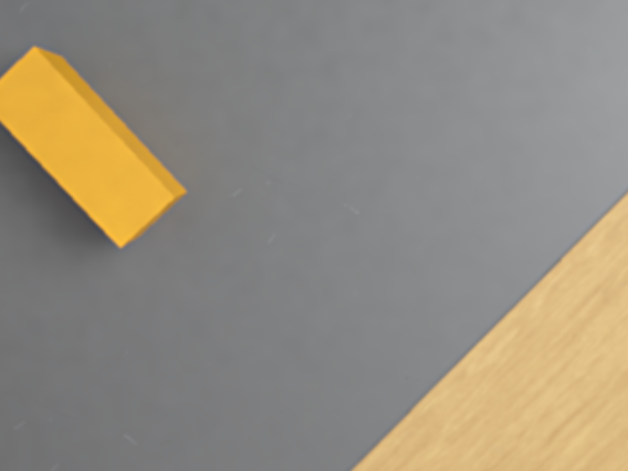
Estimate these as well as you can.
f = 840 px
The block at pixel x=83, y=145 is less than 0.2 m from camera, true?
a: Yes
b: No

b

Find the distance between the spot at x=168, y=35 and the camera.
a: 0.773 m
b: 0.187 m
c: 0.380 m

c

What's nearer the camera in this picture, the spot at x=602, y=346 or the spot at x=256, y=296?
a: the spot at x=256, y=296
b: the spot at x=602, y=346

a

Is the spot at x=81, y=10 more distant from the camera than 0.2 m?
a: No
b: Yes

b

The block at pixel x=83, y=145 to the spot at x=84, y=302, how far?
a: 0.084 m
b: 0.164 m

a

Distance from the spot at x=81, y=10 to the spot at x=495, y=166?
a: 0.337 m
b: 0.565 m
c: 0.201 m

c

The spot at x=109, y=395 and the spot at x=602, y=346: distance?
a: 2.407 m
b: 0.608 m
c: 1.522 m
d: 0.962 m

d

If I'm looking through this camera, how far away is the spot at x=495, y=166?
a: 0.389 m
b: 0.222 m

a

